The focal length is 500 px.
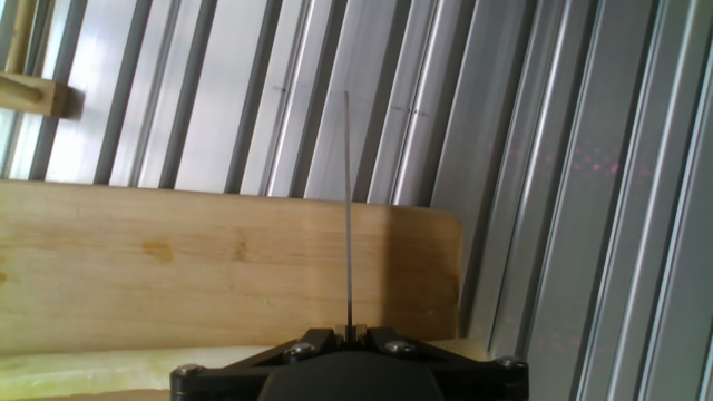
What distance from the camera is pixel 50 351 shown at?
0.295 metres

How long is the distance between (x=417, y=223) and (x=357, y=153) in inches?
2.27

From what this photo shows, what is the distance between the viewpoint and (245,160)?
31.4 centimetres

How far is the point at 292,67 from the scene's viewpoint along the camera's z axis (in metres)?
0.315

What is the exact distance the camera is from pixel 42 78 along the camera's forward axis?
298 millimetres

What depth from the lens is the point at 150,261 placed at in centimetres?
29.7

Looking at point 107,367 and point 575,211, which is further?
point 575,211

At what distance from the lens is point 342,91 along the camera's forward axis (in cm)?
31.6

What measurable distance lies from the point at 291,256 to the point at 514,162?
0.151 metres

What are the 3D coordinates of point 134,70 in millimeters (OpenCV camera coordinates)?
(-140, -78, 313)

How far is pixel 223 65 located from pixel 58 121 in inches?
4.20

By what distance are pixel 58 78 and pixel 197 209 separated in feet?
0.399

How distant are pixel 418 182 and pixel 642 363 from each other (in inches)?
7.09

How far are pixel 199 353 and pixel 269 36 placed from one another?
7.73 inches

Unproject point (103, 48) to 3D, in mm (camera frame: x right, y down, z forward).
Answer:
(-159, -92, 313)

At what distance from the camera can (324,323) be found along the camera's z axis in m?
0.300

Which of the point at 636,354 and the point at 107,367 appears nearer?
the point at 107,367

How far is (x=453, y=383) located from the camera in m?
0.119

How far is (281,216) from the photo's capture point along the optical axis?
300mm

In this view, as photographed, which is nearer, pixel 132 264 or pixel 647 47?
pixel 132 264

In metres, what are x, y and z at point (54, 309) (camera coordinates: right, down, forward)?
(-0.179, 0.066, 0.295)
